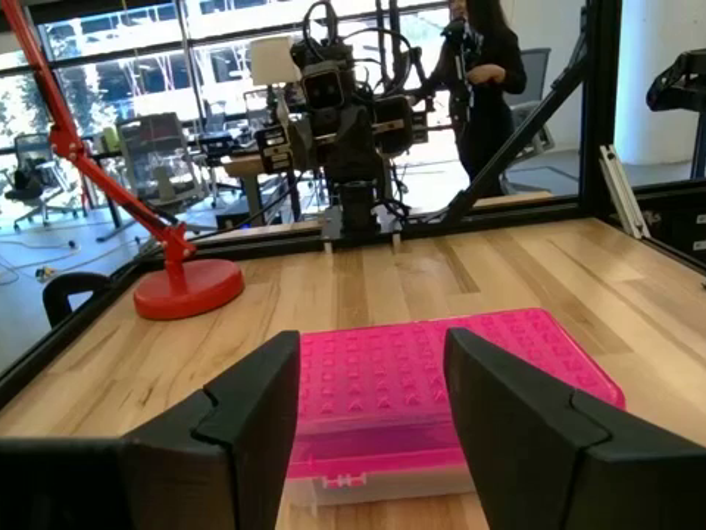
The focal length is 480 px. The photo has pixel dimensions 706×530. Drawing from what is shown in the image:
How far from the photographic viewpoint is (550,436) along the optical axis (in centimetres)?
6.4

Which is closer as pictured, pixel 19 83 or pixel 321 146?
pixel 321 146

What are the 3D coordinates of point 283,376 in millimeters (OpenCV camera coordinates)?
(-13, 20, 85)

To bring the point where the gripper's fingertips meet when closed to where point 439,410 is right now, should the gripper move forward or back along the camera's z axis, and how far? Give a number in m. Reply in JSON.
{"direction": "forward", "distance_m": 0.164}

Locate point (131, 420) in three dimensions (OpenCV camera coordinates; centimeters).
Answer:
(-19.1, 13.4, 39.9)

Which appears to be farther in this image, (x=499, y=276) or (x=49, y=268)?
(x=49, y=268)

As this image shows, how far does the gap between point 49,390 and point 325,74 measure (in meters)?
0.454

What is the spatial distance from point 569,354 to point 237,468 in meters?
0.296

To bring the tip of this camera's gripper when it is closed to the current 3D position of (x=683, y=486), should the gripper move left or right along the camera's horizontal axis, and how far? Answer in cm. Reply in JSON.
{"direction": "right", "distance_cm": 2.5}

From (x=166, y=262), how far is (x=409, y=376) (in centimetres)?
45.3

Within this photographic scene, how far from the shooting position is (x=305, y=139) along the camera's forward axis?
55.7 centimetres

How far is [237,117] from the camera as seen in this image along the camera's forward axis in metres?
4.241

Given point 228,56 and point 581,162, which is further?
point 228,56

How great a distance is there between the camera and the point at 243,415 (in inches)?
2.57

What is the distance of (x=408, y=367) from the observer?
318mm

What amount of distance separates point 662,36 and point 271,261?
4.264 meters

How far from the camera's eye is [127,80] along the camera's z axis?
4.160 metres

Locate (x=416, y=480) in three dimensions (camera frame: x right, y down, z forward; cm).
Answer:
(3.8, 12.9, 28.4)

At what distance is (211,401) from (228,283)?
57.5 cm

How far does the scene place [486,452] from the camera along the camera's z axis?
0.277ft

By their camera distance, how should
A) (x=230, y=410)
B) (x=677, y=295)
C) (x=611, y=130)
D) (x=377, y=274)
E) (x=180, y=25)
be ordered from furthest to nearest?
(x=180, y=25) → (x=611, y=130) → (x=377, y=274) → (x=677, y=295) → (x=230, y=410)

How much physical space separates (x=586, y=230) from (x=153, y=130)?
3550 millimetres

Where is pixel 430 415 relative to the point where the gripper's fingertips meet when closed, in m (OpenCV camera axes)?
(0.039, 0.066, 0.162)

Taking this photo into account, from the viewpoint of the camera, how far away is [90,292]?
671mm

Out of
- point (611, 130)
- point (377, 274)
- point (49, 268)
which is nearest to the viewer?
point (377, 274)

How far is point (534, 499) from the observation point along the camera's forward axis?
6.9cm

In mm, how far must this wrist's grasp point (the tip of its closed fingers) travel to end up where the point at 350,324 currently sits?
413
